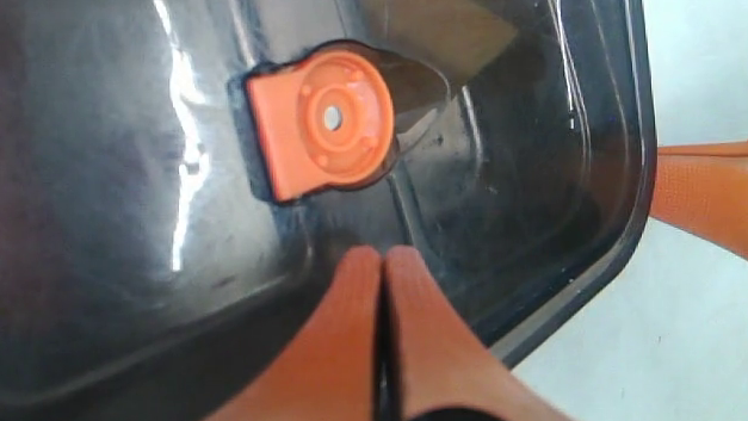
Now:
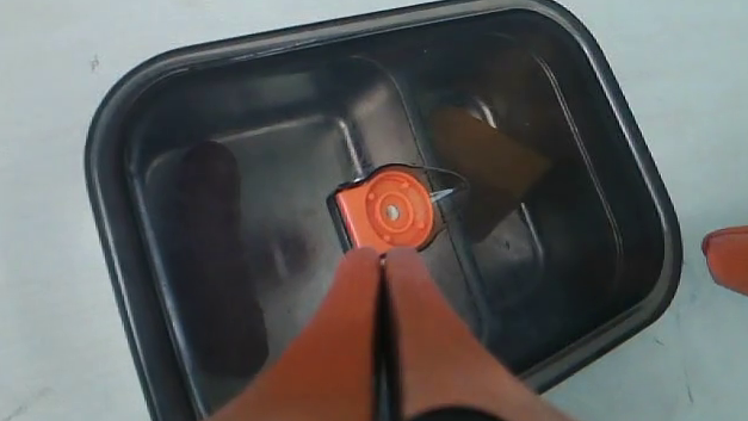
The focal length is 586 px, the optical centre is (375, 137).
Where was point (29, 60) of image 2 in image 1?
out of view
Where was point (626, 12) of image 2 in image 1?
out of view
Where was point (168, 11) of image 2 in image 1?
out of view
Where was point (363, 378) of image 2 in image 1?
on the gripper
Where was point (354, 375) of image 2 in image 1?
on the gripper
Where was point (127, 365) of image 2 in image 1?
out of view
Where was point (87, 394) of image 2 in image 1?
out of view
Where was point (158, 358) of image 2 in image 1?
out of view
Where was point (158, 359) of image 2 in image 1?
out of view
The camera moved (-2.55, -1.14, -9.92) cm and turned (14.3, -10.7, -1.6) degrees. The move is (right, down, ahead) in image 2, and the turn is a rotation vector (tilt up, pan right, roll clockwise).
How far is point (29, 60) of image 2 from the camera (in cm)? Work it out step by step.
In image 1: out of view, so can't triangulate
Depth ~ 24.8 cm
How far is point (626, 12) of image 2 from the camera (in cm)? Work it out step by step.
In image 1: out of view, so can't triangulate
Depth ~ 41.0 cm
